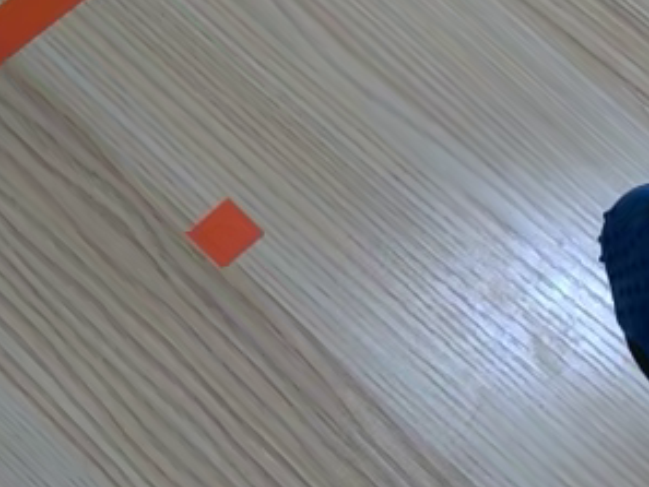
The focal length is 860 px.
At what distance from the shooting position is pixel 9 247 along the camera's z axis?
0.984ft

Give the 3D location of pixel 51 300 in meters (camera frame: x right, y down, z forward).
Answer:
(-0.093, 0.019, 0.296)

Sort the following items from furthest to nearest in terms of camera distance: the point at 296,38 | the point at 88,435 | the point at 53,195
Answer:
1. the point at 296,38
2. the point at 53,195
3. the point at 88,435

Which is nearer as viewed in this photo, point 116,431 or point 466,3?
point 116,431

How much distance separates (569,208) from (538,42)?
7.2 centimetres

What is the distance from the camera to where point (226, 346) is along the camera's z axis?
11.71 inches

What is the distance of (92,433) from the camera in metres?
0.285

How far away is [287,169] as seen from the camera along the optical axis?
0.318 meters

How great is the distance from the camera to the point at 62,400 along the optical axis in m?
0.287

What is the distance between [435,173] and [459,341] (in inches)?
2.52

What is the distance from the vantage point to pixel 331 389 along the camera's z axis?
0.973 feet

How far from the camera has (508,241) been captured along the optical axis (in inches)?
12.53

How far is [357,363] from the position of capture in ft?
0.984

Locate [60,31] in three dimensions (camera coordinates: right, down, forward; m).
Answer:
(-0.101, -0.081, 0.325)

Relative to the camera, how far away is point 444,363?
0.303 metres

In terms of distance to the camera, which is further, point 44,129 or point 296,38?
point 296,38

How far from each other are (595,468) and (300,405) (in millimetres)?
104

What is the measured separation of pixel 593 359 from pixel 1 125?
0.757 feet

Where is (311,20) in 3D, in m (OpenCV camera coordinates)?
(-0.005, -0.089, 0.337)

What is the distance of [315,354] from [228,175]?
73 millimetres

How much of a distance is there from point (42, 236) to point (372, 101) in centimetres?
13.1

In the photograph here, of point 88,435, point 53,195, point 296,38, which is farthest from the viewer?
point 296,38

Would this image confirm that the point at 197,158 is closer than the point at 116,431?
No
